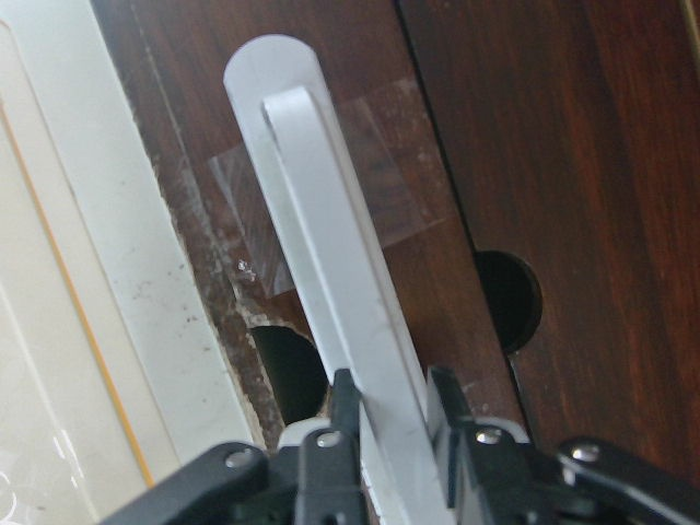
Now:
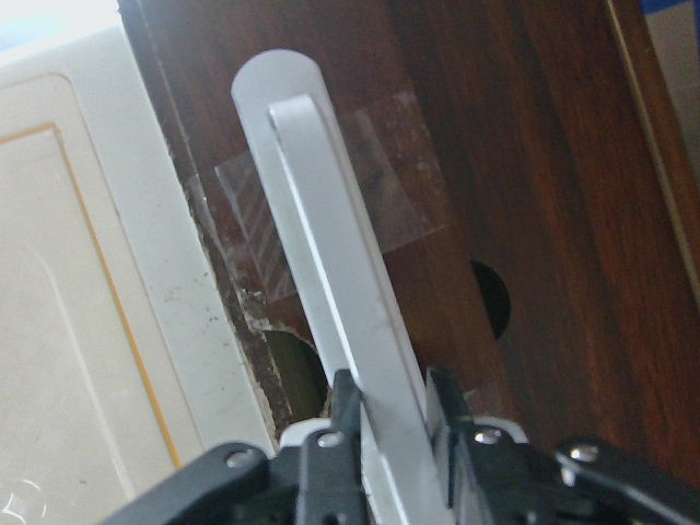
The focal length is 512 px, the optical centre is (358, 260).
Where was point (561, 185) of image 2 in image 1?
[606, 162]
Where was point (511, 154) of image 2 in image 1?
[549, 125]
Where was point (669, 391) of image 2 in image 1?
out of view
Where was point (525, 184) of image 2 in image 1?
[564, 161]
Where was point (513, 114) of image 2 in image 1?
[553, 75]
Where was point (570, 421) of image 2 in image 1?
[605, 436]
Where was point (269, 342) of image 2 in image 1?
[258, 348]
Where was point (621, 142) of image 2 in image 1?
[678, 112]
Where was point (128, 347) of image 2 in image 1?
[90, 353]
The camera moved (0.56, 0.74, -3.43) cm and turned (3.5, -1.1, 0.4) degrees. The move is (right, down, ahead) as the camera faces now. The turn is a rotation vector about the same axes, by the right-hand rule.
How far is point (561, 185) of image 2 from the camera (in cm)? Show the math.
Match in image 1: (606, 162)
Lens distortion: small
Corrected for the turn = (606, 162) rotated by (-3.5, 1.1, -0.4) degrees = (615, 192)
Disparity in x = 615 - 561 = 54 px
Pixels from centre = 615 - 358 = 257 px
Depth = (focal length × move right - pixels from centre × move ahead) / disparity = (512 × 0.56 - 257 × (-3.43)) / 54 = (286.72 - (-881.51)) / 54 = 1168.23 / 54 = 21.6 cm
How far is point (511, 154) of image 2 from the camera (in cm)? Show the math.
Match in image 1: (549, 125)
Lens distortion: small
Corrected for the turn = (549, 125) rotated by (-3.5, 1.1, -0.4) degrees = (557, 156)
Disparity in x = 557 - 511 = 46 px
Pixels from centre = 557 - 358 = 199 px
Depth = (focal length × move right - pixels from centre × move ahead) / disparity = (512 × 0.56 - 199 × (-3.43)) / 46 = (286.72 - (-682.57)) / 46 = 969.29 / 46 = 21.1 cm
